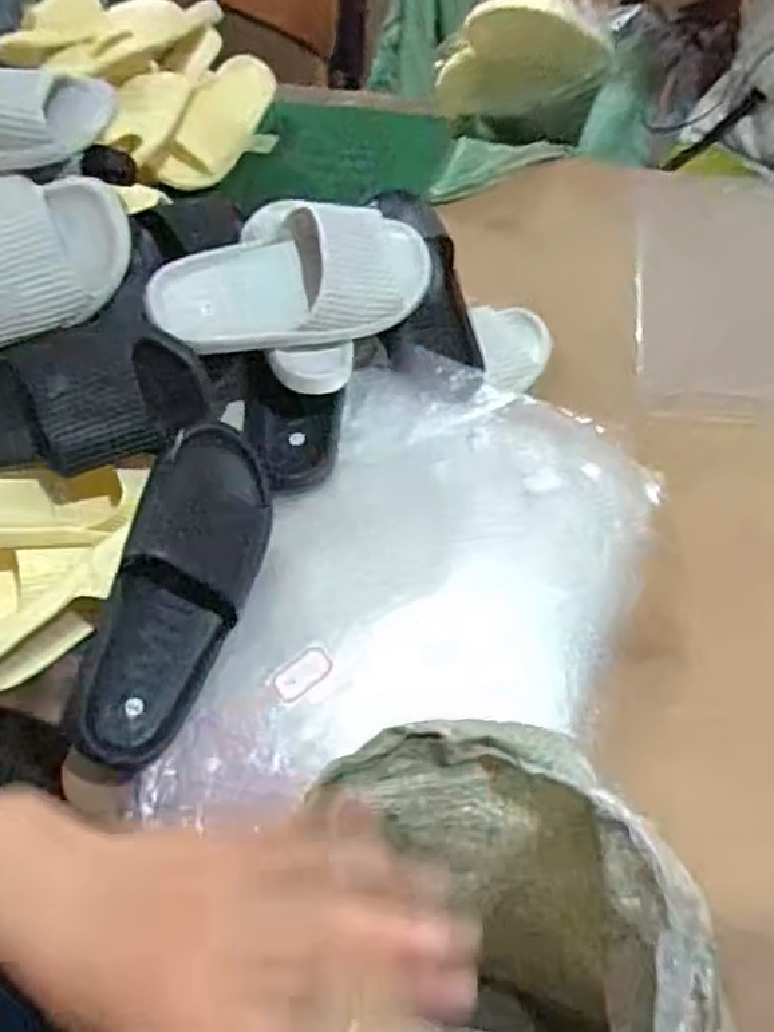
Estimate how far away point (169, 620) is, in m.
0.657
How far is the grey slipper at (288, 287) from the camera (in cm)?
80.4
